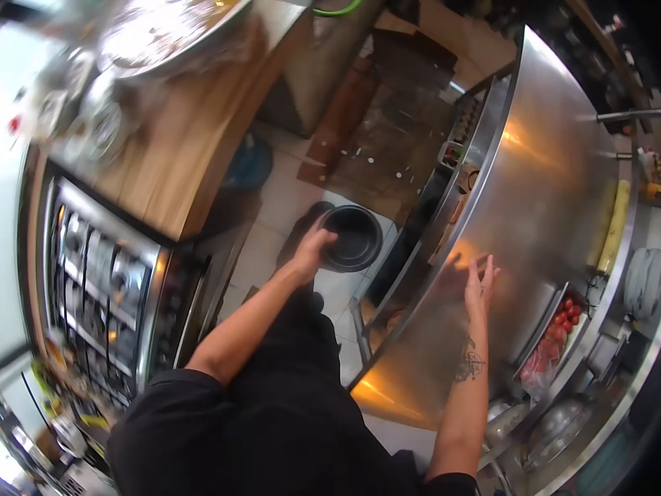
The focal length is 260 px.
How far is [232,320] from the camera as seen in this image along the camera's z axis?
40.8cm

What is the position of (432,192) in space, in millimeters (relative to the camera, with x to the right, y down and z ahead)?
(466, -247, 1070)

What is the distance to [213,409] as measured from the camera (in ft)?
0.60

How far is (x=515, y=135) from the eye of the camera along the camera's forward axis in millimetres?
534

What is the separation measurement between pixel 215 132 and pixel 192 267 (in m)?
0.40

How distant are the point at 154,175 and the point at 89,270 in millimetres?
425

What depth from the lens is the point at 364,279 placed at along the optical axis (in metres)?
1.35

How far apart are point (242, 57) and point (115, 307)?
0.71 m

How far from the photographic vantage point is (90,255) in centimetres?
48.3

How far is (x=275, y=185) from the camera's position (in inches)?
50.66

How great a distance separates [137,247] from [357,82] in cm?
126.2

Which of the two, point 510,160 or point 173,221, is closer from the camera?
point 173,221

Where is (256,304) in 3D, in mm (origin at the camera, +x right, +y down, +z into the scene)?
(-131, 102, 437)

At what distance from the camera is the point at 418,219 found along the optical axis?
106.2cm

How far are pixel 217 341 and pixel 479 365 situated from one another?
19.28 inches

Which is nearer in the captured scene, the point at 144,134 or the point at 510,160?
the point at 144,134

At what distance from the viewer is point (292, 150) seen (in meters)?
1.23

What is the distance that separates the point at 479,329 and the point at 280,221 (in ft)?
3.55

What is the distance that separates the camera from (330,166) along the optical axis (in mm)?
1256

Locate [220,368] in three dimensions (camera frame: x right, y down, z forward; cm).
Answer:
(-17.8, 19.9, 35.6)

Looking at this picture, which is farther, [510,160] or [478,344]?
[510,160]
